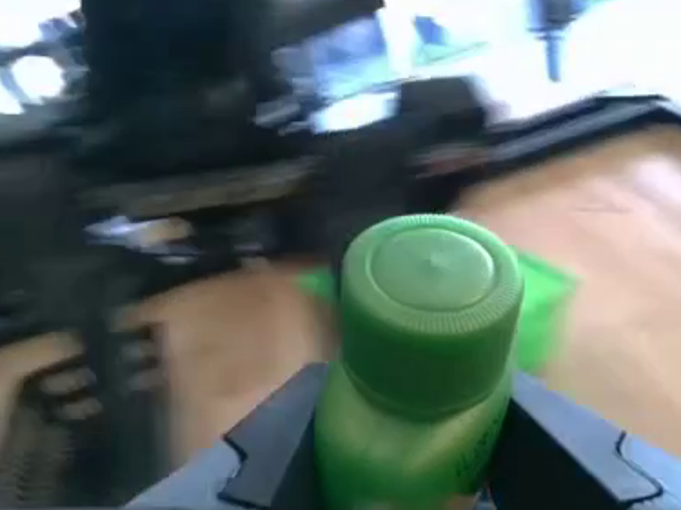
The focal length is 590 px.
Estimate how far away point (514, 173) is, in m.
0.56
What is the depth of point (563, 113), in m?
0.61
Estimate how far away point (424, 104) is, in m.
0.17
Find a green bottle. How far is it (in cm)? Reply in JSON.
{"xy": [413, 402], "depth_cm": 7.0}
